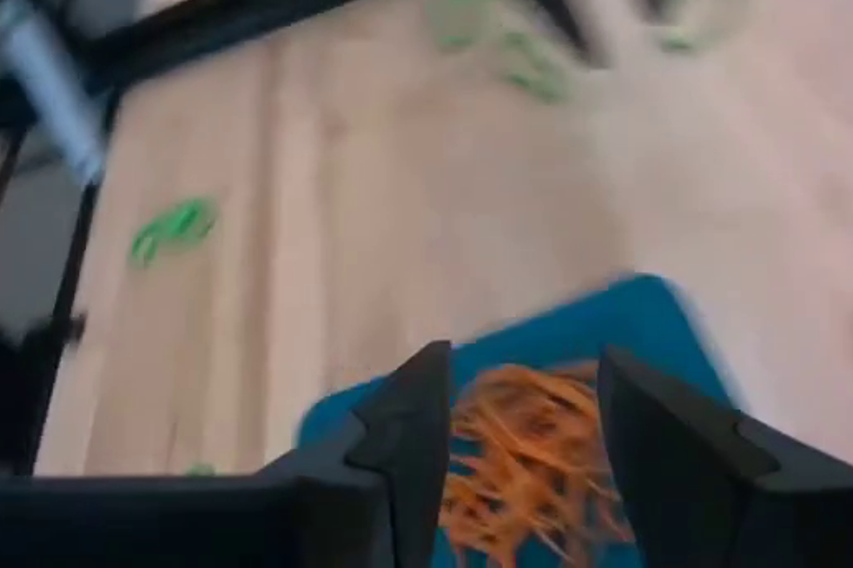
Q: Relative to the gripper, how far over to the left or right is the blue basket near (610, 331)?
A: Right 0.052 metres
Q: Report the distance the blue basket near (610, 331) lies ahead of the fingertips along the gripper's heading.
A: 0.137 metres
